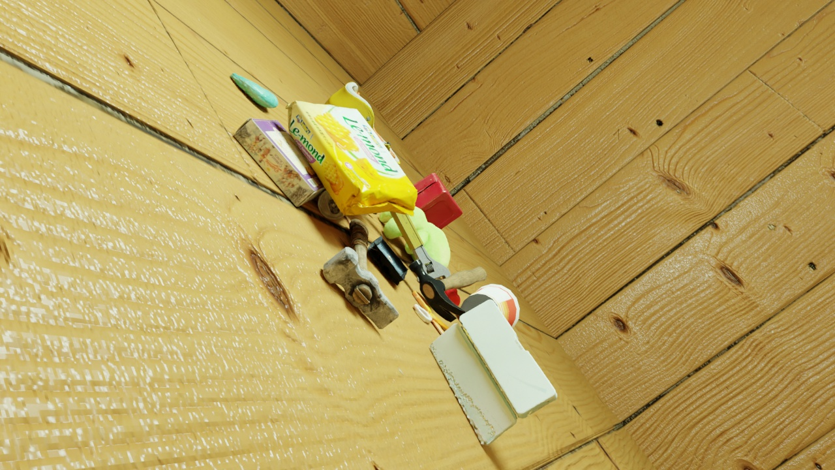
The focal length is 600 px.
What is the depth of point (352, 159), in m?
0.976
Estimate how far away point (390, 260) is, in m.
1.101
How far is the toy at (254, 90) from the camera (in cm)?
117.7
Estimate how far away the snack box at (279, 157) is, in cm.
97.4
